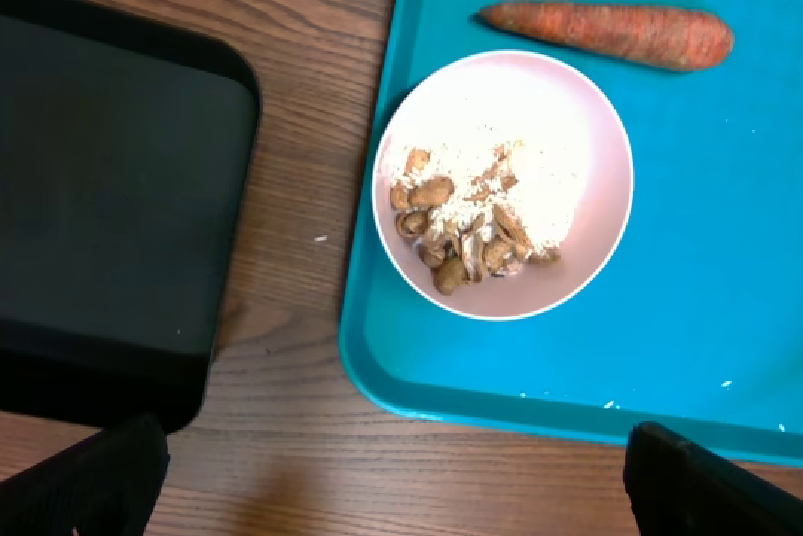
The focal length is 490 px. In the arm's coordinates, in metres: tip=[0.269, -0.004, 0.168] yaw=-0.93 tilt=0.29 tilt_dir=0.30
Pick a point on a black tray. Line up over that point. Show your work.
Black tray: pixel (54, 209)
Where the gripper would land: (364, 276)
Offset right in the picture ~ -0.157 m
Offset up in the picture ~ 0.035 m
Picture right, in the arm's axes = (cos(yaw), sin(yaw)) = (cos(-0.93), sin(-0.93)) = (0.598, -0.802)
Picture up, in the arm's axes = (-sin(yaw), cos(yaw)) = (0.802, 0.598)
Move = offset right * picture right + offset up * picture up = -0.157 * (0.598, -0.802) + 0.035 * (0.802, 0.598) = (-0.066, 0.147) m
Target = tip + move = (0.269, -0.004) + (-0.066, 0.147) = (0.203, 0.143) m
Length of the move = sqrt((-0.066)**2 + 0.147**2) = 0.161 m
Already lined up (within 0.02 m)? 0.161 >= 0.02, so no
